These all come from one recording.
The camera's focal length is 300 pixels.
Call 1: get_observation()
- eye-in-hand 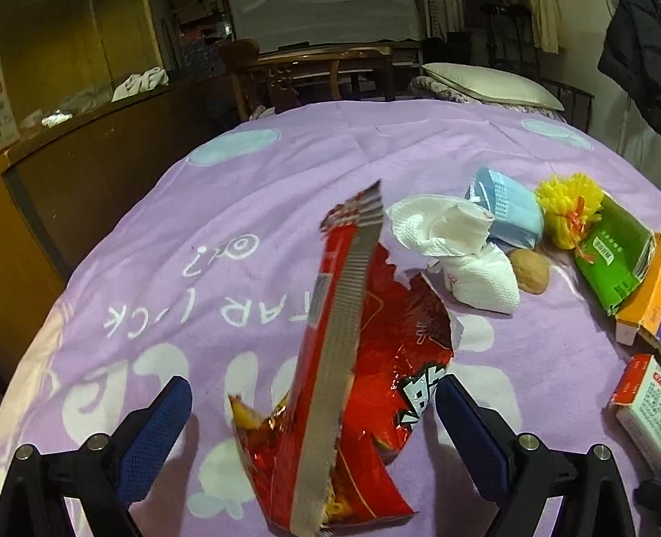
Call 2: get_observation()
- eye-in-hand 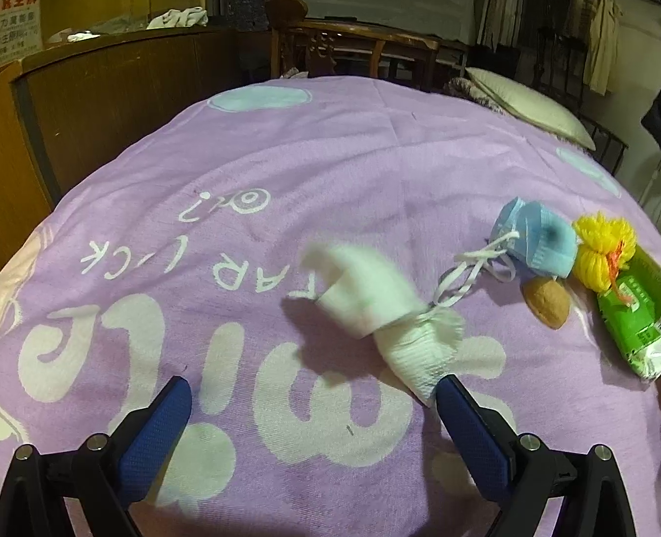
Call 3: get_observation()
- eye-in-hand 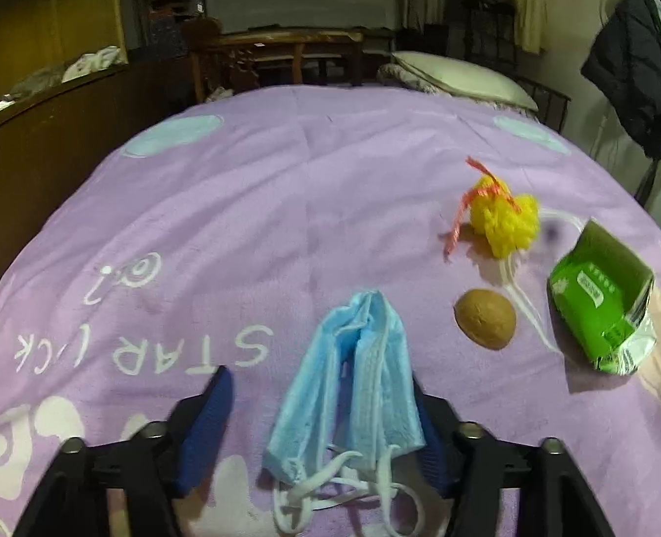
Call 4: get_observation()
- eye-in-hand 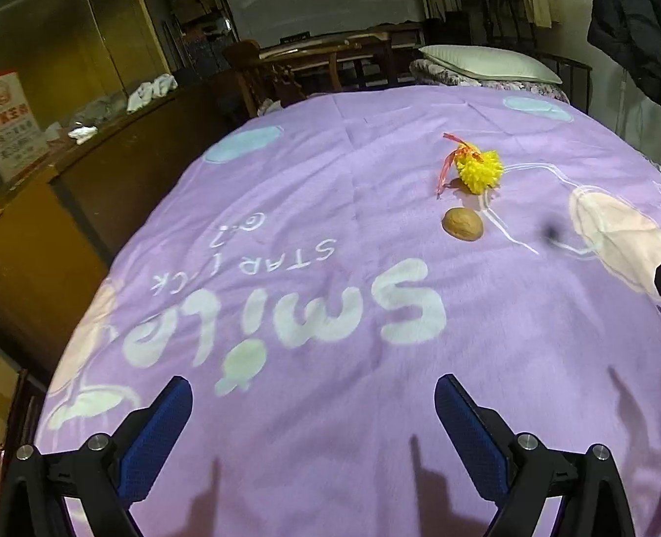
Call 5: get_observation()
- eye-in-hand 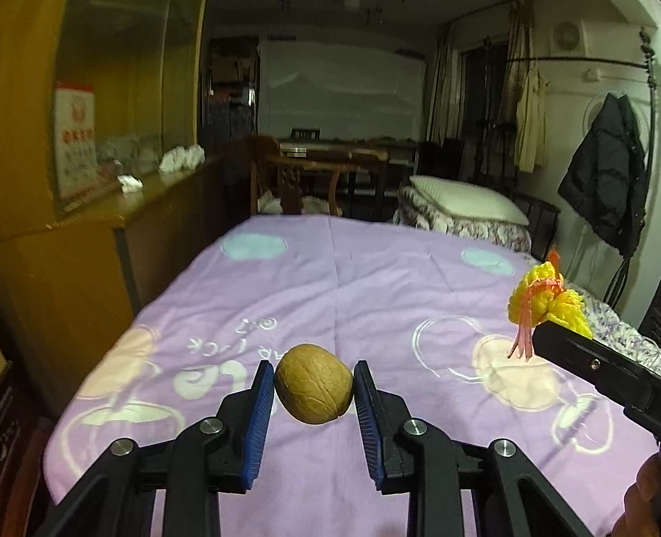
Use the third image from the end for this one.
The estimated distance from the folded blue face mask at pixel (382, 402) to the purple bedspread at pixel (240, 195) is 17.5 cm.
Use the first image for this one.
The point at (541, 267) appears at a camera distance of 15.2 cm.
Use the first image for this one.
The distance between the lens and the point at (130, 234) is 26.2 cm.
